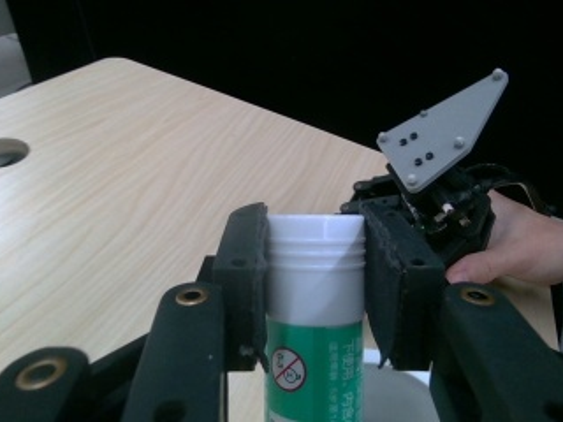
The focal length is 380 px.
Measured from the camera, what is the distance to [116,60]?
534 mm

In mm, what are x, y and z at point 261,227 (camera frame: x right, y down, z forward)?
(-5, 4, 91)

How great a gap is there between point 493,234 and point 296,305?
23.0 centimetres

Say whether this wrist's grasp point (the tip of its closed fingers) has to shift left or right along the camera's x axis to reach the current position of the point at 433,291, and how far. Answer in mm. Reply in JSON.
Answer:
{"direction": "right", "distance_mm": 21}

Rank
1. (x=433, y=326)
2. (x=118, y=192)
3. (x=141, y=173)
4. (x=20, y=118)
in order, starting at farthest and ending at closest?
(x=20, y=118)
(x=141, y=173)
(x=118, y=192)
(x=433, y=326)

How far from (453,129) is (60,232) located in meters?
0.295

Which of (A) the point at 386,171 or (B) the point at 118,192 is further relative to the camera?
(A) the point at 386,171

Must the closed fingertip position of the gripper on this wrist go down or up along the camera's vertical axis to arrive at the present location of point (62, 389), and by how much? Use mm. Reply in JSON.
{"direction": "down", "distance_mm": 17}

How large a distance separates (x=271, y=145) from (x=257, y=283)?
1.247 ft

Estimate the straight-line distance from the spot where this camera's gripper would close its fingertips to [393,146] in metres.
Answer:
0.152

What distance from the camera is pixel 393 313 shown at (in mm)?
77

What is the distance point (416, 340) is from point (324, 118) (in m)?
0.813

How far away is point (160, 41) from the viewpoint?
41.04 inches

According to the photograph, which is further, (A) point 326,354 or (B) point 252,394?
(B) point 252,394

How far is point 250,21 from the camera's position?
845 mm

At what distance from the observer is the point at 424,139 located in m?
0.233

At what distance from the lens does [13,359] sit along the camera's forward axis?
227mm

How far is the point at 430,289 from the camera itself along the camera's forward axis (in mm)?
74

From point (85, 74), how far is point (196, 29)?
53.8 centimetres

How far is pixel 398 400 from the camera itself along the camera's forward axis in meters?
0.173

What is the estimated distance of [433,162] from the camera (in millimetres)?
224

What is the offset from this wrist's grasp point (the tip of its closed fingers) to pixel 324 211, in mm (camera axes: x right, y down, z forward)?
(35, -7, 267)

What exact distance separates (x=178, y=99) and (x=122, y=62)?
0.124 m

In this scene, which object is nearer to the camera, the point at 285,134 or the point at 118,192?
the point at 118,192

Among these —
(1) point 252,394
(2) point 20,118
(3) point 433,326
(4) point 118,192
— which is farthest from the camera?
(2) point 20,118

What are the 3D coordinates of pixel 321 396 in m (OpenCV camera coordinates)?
(0.009, 0.044, 0.091)

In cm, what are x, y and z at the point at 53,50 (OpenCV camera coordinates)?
(-73.8, -52.1, 121.7)
